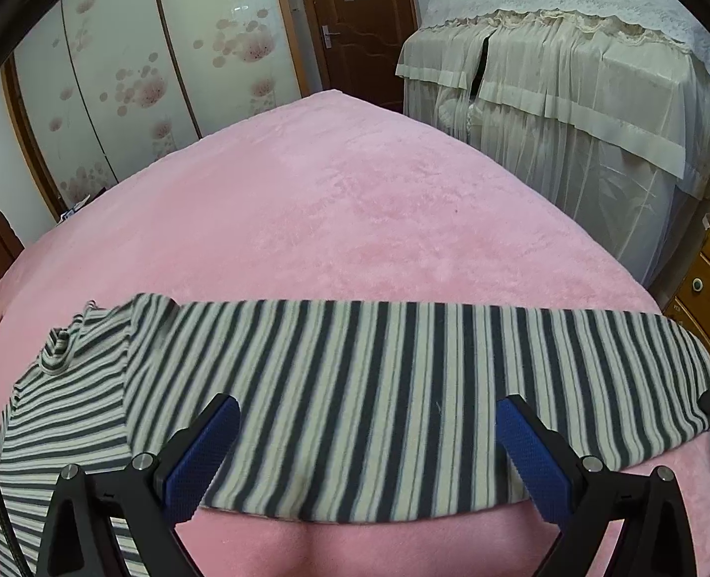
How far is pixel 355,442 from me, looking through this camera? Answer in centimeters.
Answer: Roughly 14.9 centimeters.
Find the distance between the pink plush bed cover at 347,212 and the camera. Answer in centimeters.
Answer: Roughly 31.8 centimeters.
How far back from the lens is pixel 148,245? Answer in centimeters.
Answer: Roughly 40.8 centimeters.
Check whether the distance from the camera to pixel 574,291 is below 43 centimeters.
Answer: Yes.
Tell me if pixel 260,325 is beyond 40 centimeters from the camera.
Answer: No.
